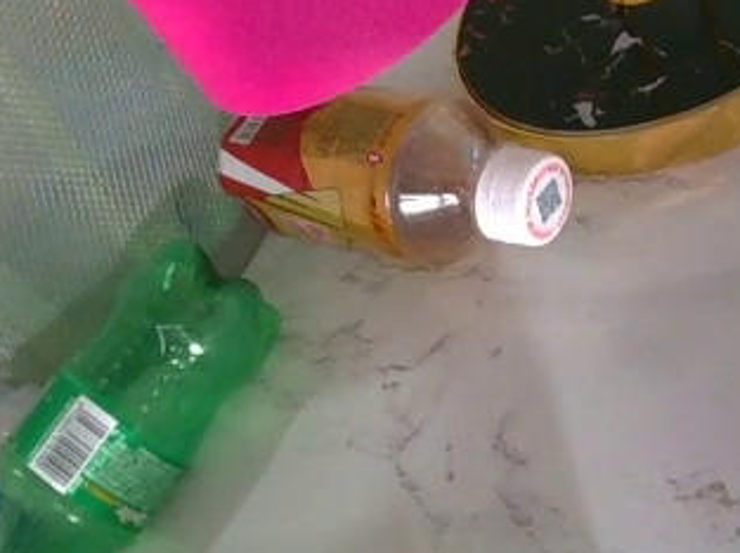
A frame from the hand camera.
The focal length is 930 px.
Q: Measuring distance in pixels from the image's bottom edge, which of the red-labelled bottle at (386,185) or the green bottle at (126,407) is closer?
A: the green bottle
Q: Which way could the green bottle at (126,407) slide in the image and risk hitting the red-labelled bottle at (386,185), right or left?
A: right
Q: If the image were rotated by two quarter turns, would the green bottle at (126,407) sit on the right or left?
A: right
